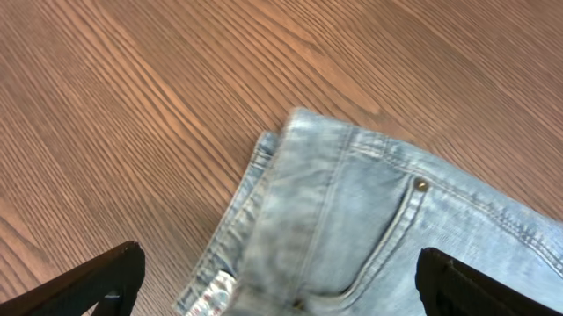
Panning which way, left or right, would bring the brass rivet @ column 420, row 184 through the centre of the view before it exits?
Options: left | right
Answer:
right
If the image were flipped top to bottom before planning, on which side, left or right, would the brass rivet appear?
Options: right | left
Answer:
right
